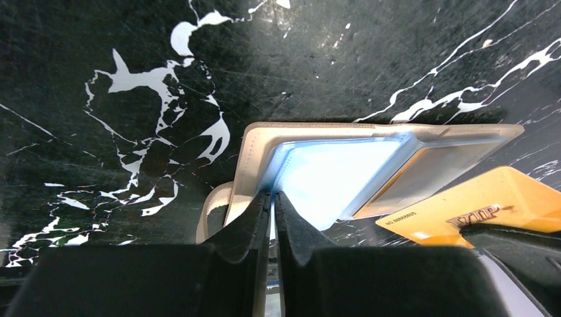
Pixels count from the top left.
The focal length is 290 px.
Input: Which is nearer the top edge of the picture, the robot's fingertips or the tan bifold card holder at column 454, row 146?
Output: the tan bifold card holder at column 454, row 146
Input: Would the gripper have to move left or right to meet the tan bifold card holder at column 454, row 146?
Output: right
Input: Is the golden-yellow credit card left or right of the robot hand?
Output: right
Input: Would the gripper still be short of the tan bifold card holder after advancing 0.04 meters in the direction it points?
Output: no
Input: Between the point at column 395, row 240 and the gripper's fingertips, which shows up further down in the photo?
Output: the point at column 395, row 240
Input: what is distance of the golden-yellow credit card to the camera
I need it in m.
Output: 0.126 meters
